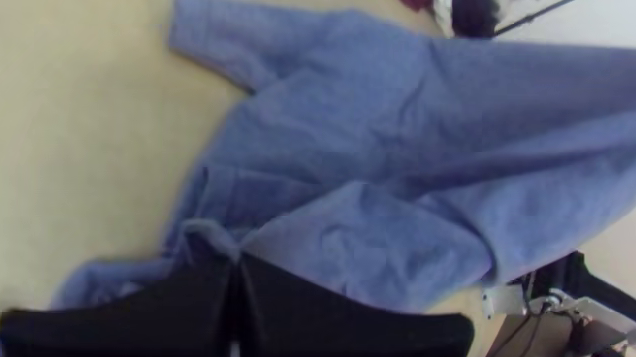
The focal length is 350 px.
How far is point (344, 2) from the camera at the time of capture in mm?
351

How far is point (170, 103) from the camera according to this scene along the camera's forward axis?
0.722 ft

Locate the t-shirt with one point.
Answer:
[377, 126]

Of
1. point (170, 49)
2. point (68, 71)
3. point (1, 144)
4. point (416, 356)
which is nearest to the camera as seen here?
point (416, 356)

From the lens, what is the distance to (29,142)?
159 mm

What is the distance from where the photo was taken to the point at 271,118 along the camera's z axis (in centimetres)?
24.1

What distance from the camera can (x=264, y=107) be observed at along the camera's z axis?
0.24 meters

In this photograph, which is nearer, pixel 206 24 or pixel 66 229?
pixel 66 229

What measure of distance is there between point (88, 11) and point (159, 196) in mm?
152

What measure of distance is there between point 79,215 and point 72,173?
0.090ft

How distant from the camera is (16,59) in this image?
156 mm

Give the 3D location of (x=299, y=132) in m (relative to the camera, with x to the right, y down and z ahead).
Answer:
(-0.013, -0.033, 0.245)

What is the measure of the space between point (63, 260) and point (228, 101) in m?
0.16

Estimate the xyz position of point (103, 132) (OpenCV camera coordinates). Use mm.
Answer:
(-136, -30, 190)

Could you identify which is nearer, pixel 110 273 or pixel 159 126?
pixel 110 273

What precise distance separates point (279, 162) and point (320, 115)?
4.9 centimetres

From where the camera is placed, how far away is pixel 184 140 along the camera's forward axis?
0.22 metres

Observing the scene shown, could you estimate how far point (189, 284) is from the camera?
2.74 inches
